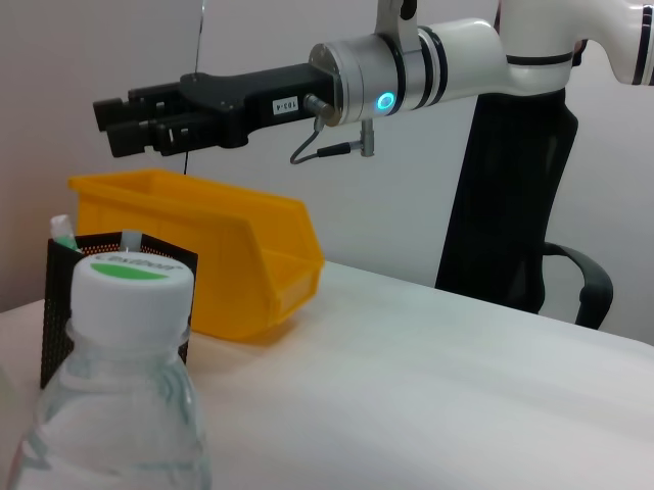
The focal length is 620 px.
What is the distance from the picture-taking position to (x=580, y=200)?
2401mm

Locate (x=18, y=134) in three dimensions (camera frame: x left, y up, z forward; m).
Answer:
(0.285, 0.107, 0.595)

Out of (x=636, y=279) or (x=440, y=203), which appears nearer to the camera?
(x=440, y=203)

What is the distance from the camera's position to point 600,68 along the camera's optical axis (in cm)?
228.1

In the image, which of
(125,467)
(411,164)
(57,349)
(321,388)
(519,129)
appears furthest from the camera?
(519,129)

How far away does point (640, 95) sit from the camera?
2.279 m

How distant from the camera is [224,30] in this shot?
876 millimetres

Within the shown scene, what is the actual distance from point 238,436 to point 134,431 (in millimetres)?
267

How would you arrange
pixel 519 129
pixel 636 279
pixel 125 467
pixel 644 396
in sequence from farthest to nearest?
pixel 636 279 → pixel 519 129 → pixel 644 396 → pixel 125 467

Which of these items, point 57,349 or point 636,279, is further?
point 636,279

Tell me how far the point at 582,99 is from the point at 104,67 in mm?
2047

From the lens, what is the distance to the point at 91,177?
1.908 ft

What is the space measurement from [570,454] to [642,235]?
2200 millimetres

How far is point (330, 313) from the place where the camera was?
680 mm

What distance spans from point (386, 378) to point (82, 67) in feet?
1.472

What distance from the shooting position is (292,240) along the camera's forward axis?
647 mm

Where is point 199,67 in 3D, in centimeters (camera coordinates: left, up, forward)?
(17.2, 25.8, 89.6)

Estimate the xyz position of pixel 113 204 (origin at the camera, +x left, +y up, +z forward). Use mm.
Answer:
(184, 38, 558)

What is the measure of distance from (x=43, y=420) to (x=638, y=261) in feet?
8.557

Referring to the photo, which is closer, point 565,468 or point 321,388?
point 565,468

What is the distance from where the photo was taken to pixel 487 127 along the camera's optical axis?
167.5cm

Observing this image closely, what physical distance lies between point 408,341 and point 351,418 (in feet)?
0.609

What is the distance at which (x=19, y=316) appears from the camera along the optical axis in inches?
21.54
